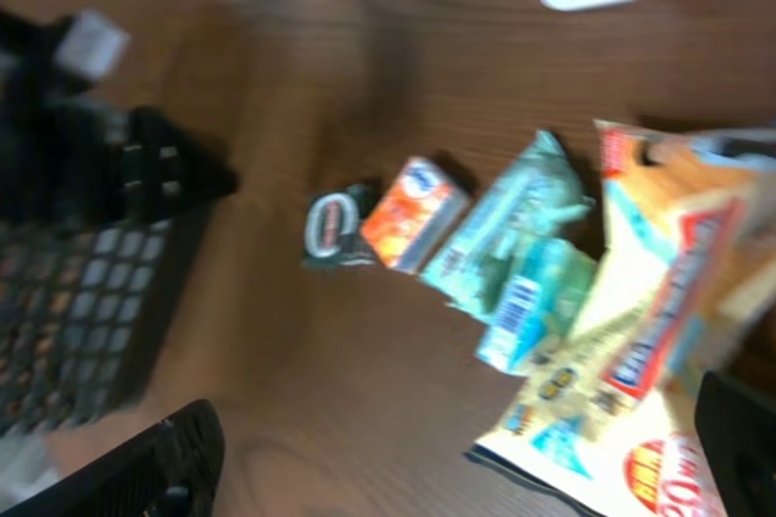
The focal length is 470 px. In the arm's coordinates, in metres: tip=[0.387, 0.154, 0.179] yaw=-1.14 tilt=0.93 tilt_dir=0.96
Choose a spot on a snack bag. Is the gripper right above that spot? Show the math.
Snack bag: pixel (679, 331)
Where the gripper would land: (598, 424)
Gap right in the image ≈ 0.032 m
Gap up in the image ≈ 0.031 m
Image right, in the arm's axes = (cos(yaw), sin(yaw)) = (cos(-1.14), sin(-1.14)) = (0.418, -0.909)
Image up, in the arm's axes = (-sin(yaw), cos(yaw)) = (0.909, 0.418)
Move = gap right × image right + gap up × image up = 0.032 × (0.418, -0.909) + 0.031 × (0.909, 0.418) = (0.042, -0.016) m
Goal = tip + move = (0.387, 0.154) + (0.042, -0.016) = (0.429, 0.138) m
Length of the move = √(0.042² + (-0.016)²) = 0.045 m
Lined up (within 0.02 m)? 0.045 ≥ 0.02, so no
